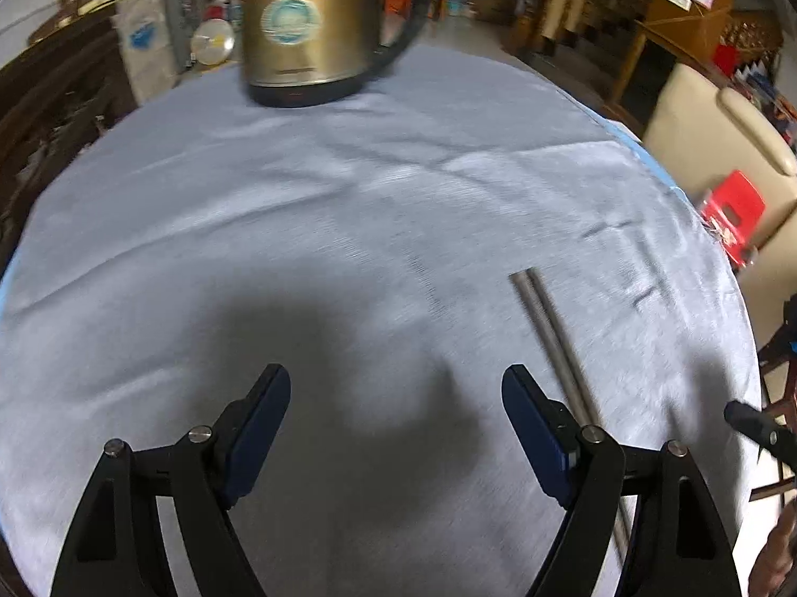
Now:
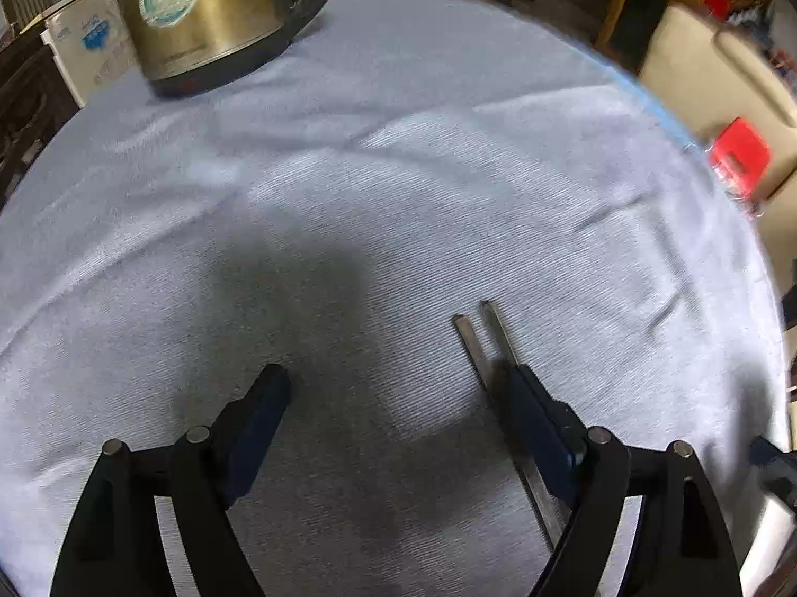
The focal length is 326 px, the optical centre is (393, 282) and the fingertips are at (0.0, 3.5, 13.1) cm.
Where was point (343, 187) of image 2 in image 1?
[431, 192]
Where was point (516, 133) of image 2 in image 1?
[542, 172]
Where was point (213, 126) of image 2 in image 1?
[323, 134]
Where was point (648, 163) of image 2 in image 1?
[636, 200]
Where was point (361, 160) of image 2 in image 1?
[442, 177]
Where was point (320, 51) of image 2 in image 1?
[398, 92]
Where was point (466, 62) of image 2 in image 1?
[507, 116]
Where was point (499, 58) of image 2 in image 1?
[530, 114]
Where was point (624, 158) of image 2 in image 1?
[617, 195]
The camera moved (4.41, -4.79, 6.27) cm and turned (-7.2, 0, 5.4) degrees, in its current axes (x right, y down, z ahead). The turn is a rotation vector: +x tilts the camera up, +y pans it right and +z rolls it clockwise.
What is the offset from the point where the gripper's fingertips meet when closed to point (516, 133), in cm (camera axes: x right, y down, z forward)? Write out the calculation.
Match in image 1: (542, 172)
Lens distortion: too large to triangulate
Estimated depth ≈ 17.2 cm
Right of the camera ≈ 7.5 cm
Down from the camera ≈ -9.0 cm
Offset = (right, down, depth) - fingertips = (7.5, -9.0, 17.2) - (0.0, 3.5, 13.1) = (7.5, -12.5, 4.1) cm
Is that point where the fingertips would close? no
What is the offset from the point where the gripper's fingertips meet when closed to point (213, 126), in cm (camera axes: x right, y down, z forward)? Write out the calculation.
Match in image 1: (323, 134)
Lens distortion: too large to triangulate
Estimated depth ≈ 16.8 cm
Right of the camera ≈ -11.6 cm
Down from the camera ≈ -10.0 cm
Offset = (right, down, depth) - fingertips = (-11.6, -10.0, 16.8) - (0.0, 3.5, 13.1) = (-11.6, -13.5, 3.7) cm
Is that point where the fingertips would close? no
